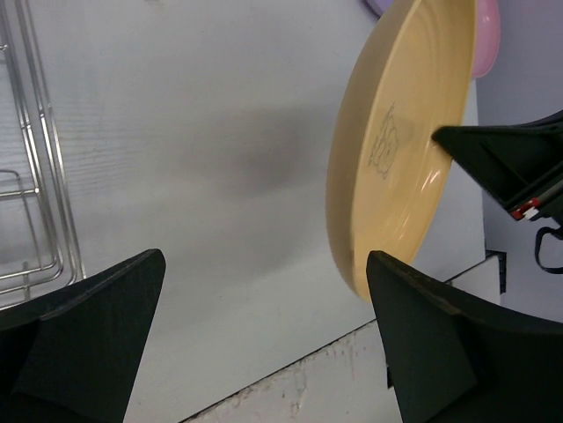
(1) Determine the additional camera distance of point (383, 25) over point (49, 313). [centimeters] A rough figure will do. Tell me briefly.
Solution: Subtracting the depth of point (49, 313) from that of point (383, 25) gives 7 cm.
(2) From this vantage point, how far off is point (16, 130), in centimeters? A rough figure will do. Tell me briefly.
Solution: The estimated depth of point (16, 130) from the camera is 28 cm.
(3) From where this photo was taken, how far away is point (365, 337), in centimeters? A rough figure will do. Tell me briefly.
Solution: Point (365, 337) is at a depth of 53 cm.
